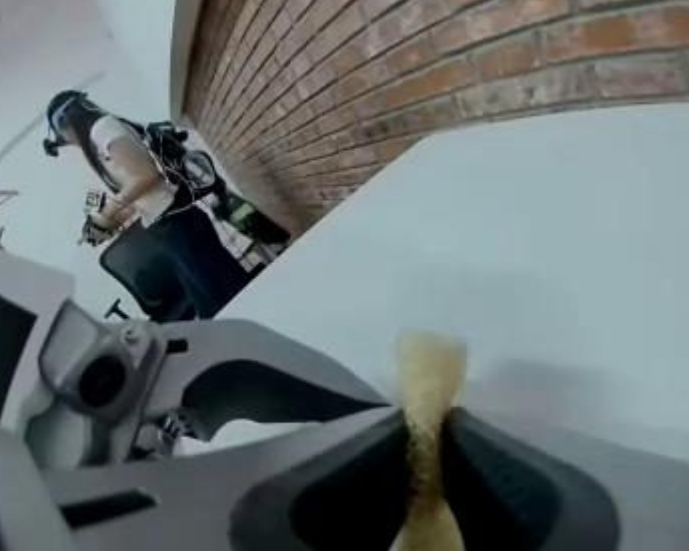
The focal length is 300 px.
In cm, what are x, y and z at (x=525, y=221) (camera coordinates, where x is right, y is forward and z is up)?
(14.4, 20.9, 4.4)

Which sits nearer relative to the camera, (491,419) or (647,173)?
(491,419)

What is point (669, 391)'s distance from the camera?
74 mm

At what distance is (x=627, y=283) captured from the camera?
0.118m

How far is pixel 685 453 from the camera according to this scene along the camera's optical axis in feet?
0.185

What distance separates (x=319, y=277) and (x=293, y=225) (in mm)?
1581

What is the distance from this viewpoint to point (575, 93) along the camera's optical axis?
287 mm

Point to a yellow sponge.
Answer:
(429,411)

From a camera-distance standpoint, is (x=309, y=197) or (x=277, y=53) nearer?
(x=277, y=53)

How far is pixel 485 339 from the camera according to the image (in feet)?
0.517

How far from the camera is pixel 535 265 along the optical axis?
0.562ft

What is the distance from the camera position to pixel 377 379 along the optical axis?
18.6 cm

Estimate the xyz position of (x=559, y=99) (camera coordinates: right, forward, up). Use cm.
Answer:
(29.1, 31.1, 25.6)

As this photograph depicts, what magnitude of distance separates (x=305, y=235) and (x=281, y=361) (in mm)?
365

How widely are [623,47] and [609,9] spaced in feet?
0.165

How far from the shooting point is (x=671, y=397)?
72mm

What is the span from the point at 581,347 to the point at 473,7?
0.473 meters

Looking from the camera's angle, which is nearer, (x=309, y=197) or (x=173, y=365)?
(x=173, y=365)
